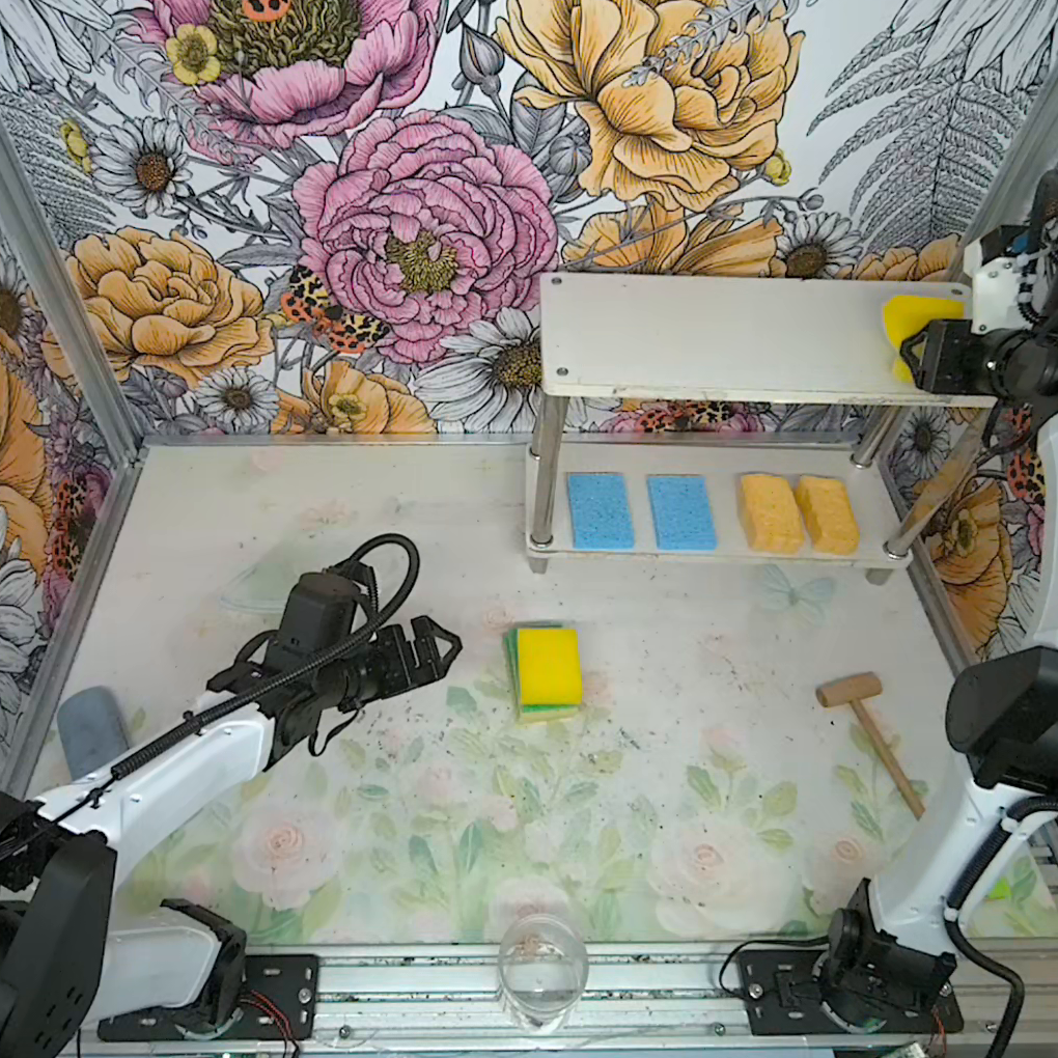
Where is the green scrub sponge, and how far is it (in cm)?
(546, 661), 91.8 cm
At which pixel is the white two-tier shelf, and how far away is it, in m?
(691, 422), 1.286 m
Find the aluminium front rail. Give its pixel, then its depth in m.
(628, 992), 0.765 m
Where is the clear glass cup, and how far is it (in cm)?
(543, 957), 78.3 cm
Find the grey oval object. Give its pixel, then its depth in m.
(90, 731), 0.892 m
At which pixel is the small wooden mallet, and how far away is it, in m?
(851, 688), 0.946 m
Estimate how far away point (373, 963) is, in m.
0.78
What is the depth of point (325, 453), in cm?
126.0
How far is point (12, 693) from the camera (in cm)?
97.4
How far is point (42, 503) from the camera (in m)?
1.04
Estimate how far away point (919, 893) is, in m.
0.62
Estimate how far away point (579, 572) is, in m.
1.08
